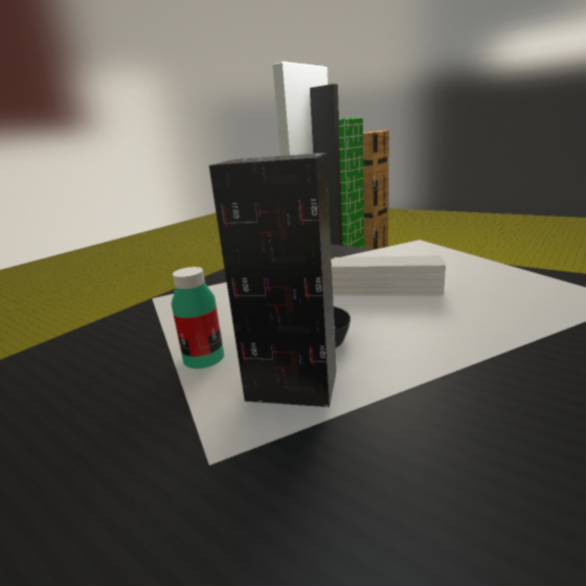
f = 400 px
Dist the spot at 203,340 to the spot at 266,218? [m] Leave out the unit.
0.175
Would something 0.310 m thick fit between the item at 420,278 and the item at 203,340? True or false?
False
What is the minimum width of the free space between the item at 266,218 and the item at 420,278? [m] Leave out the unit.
0.197
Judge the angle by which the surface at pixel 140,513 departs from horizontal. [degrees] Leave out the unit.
0
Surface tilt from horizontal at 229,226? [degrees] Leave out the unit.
90
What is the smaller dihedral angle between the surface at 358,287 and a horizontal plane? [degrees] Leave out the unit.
90
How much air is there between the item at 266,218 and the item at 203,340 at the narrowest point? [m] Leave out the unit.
0.051
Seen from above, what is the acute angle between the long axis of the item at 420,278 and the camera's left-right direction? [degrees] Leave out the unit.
11
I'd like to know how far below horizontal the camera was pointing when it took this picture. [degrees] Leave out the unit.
22
